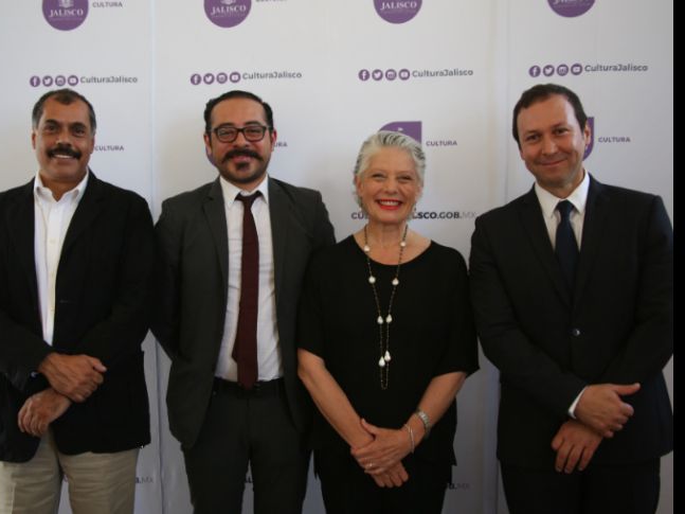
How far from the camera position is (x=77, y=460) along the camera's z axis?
2181mm

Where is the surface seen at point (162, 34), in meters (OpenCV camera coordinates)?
(-0.91, -1.13, 2.95)

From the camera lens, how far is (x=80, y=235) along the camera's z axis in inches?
85.2

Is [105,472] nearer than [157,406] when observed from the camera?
Yes

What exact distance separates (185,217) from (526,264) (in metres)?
1.32

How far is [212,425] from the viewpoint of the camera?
7.40ft

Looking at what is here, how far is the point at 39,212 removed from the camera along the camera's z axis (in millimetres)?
2253

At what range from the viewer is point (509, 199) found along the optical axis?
2909mm

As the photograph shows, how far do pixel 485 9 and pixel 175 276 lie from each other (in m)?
1.96

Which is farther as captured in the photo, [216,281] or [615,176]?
[615,176]

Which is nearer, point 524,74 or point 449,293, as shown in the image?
point 449,293

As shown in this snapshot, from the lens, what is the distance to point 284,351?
2244 millimetres

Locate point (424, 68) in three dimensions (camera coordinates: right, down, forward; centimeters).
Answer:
(40, -93, 290)

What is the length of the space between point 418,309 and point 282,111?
1.40 meters

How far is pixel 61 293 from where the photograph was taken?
2143mm

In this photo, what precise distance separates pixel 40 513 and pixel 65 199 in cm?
121

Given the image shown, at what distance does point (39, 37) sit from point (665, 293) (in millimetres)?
3097

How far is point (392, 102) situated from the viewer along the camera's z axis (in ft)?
9.55

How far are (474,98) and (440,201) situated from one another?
535 mm

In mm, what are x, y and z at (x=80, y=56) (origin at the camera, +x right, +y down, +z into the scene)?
(-1346, -1030, 2989)

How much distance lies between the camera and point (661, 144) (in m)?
2.86
